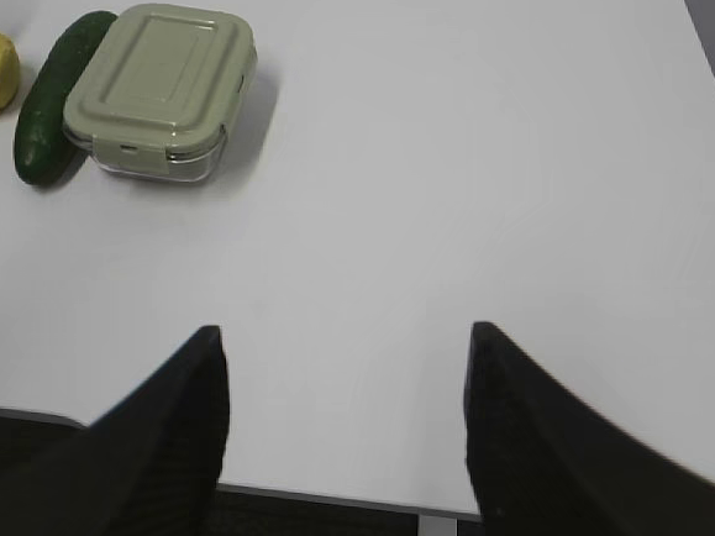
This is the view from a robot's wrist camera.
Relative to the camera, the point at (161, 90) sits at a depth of 37 cm.
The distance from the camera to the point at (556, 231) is 42 cm.
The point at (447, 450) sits 34 cm from the camera.
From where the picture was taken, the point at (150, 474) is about 8 cm away.
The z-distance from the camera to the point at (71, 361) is 34 cm.
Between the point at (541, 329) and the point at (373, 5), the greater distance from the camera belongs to the point at (373, 5).
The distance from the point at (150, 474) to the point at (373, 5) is 53 cm.
